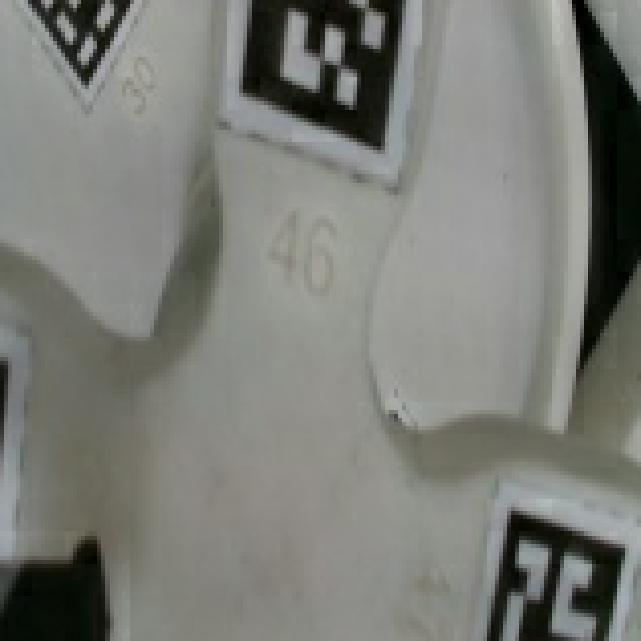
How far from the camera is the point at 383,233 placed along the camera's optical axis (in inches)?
3.28

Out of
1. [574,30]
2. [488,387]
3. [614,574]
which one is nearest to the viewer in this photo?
[614,574]

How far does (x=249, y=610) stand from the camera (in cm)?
8.8

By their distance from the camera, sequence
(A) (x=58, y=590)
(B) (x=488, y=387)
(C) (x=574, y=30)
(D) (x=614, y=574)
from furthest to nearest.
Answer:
(B) (x=488, y=387)
(C) (x=574, y=30)
(D) (x=614, y=574)
(A) (x=58, y=590)

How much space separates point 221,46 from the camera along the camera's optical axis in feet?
0.253

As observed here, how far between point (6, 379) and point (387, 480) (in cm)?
5.0

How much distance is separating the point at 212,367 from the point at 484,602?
0.044m

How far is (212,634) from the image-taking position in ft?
0.288

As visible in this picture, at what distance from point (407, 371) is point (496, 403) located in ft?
0.102

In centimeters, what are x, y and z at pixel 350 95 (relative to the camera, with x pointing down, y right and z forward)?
(-1.6, 0.4, 8.0)

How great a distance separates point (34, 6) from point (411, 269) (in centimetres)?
11.6

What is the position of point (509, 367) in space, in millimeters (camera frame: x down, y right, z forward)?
(8, 61, 208)

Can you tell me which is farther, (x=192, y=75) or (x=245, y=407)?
(x=192, y=75)

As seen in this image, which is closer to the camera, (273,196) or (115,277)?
(273,196)

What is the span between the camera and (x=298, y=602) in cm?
8.9

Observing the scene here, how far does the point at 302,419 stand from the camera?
85 millimetres

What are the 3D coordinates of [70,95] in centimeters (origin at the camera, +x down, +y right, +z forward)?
(-3.5, -6.9, 17.9)

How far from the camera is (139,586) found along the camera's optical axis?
86 mm

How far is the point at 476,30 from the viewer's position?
0.614 ft

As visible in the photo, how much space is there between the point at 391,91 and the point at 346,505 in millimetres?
32

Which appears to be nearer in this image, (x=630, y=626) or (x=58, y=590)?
(x=58, y=590)

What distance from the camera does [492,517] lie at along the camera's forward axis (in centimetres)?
9.1

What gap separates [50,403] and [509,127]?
0.487 feet
